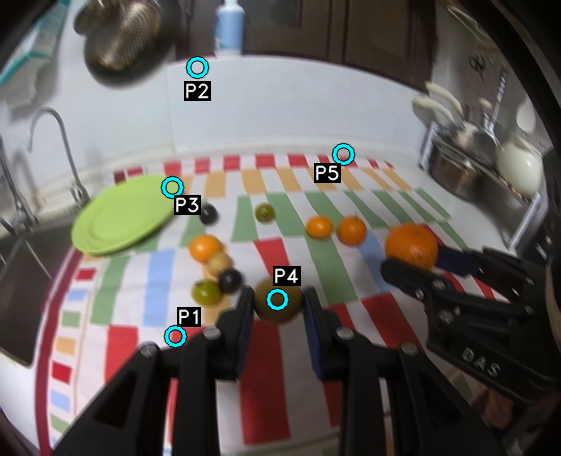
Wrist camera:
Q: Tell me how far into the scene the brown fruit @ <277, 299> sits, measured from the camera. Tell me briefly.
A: Its depth is about 107 millimeters.
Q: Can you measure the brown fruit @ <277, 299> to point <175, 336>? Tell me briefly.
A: About 133 millimeters, straight-line.
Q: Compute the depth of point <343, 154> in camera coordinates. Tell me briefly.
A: 499 millimeters from the camera.
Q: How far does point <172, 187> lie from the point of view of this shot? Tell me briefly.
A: The camera is 340 millimeters from point <172, 187>.
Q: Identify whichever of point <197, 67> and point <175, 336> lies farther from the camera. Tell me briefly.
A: My answer is point <197, 67>.
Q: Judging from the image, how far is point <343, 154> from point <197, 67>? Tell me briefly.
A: Best guess: 397 millimeters.
